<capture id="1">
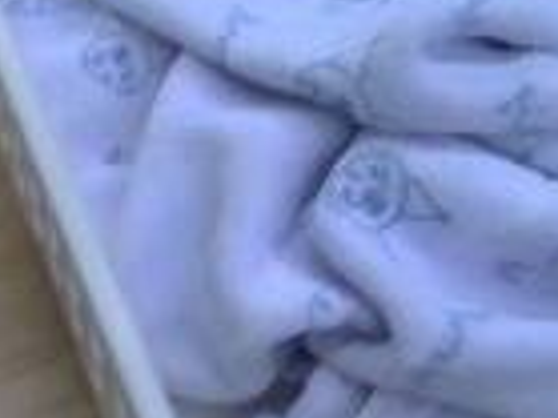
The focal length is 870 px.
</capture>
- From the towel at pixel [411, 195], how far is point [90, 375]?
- 0.088 m
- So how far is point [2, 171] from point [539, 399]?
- 0.158 m
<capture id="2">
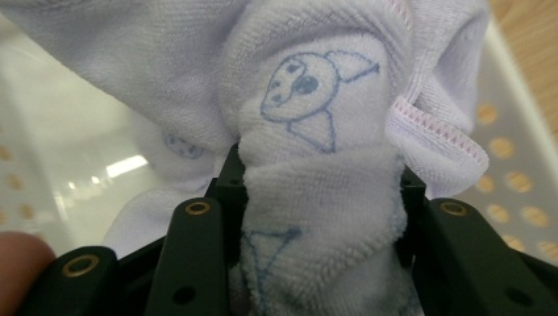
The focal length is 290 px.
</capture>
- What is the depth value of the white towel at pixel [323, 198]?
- 0.064 m
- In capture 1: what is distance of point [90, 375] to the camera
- 0.211 m
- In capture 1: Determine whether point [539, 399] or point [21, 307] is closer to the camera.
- point [539, 399]
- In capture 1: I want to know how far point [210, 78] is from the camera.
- 0.231 m
